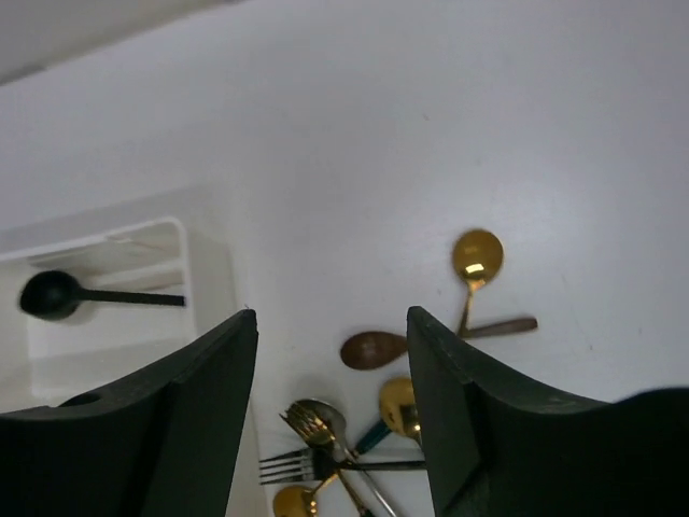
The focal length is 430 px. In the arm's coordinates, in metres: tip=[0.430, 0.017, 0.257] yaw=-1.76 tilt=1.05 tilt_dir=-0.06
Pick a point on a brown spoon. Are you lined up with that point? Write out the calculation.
Brown spoon: pixel (367, 350)
Going straight down, the gripper lands at: (398, 324)
Error right in the image ≈ -0.025 m
Error up in the image ≈ -0.021 m
Image right, in the arm's axes = (cos(yaw), sin(yaw)) = (cos(-1.76), sin(-1.76)) = (-0.188, -0.982)
Image up, in the arm's axes = (-sin(yaw), cos(yaw)) = (0.982, -0.188)
Move = error right * image right + error up * image up = -0.025 * (-0.188, -0.982) + (-0.021) * (0.982, -0.188) = (-0.016, 0.028) m
Goal = tip + move = (0.430, 0.017) + (-0.016, 0.028) = (0.414, 0.045) m
Length of the move = sqrt((-0.016)^2 + 0.028^2) = 0.032 m
Lined up (within 0.02 m)? 0.032 >= 0.02, so no
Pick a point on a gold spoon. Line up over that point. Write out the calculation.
Gold spoon: pixel (398, 403)
Going straight down, the gripper lands at: (398, 324)
Error right in the image ≈ -0.002 m
Error up in the image ≈ -0.065 m
Image right, in the arm's axes = (cos(yaw), sin(yaw)) = (cos(-1.76), sin(-1.76)) = (-0.188, -0.982)
Image up, in the arm's axes = (-sin(yaw), cos(yaw)) = (0.982, -0.188)
Move = error right * image right + error up * image up = -0.002 * (-0.188, -0.982) + (-0.065) * (0.982, -0.188) = (-0.063, 0.014) m
Goal = tip + move = (0.430, 0.017) + (-0.063, 0.014) = (0.367, 0.031) m
Length of the move = sqrt((-0.063)^2 + 0.014^2) = 0.065 m
Lined up to begin with (within 0.02 m)? 0.065 >= 0.02, so no
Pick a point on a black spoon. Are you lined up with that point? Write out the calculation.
Black spoon: pixel (51, 296)
Going straight down, the gripper lands at: (398, 324)
Error right in the image ≈ -0.313 m
Error up in the image ≈ 0.029 m
Image right, in the arm's axes = (cos(yaw), sin(yaw)) = (cos(-1.76), sin(-1.76)) = (-0.188, -0.982)
Image up, in the arm's axes = (-sin(yaw), cos(yaw)) = (0.982, -0.188)
Move = error right * image right + error up * image up = -0.313 * (-0.188, -0.982) + 0.029 * (0.982, -0.188) = (0.087, 0.302) m
Goal = tip + move = (0.430, 0.017) + (0.087, 0.302) = (0.517, 0.319) m
Length of the move = sqrt(0.087^2 + 0.302^2) = 0.314 m
Lined up (within 0.02 m)? 0.314 >= 0.02, so no
